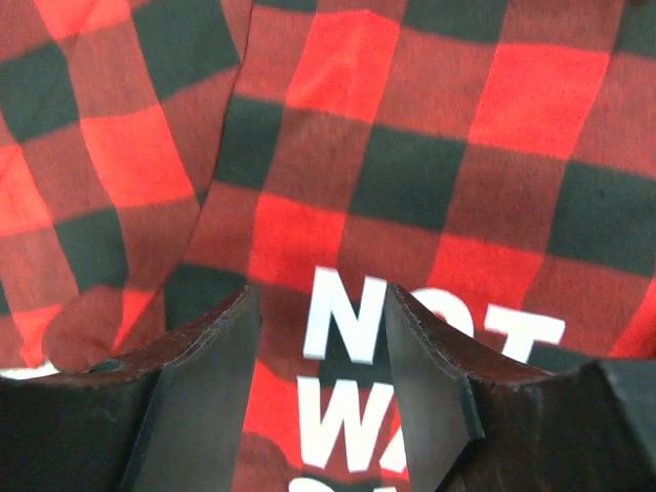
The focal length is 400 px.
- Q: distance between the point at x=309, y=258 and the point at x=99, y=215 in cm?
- Approx. 9.7 cm
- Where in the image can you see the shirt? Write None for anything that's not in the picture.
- x=410, y=174
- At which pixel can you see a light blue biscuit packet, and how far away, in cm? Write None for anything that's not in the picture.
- None
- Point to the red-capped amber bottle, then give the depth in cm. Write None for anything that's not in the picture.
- None
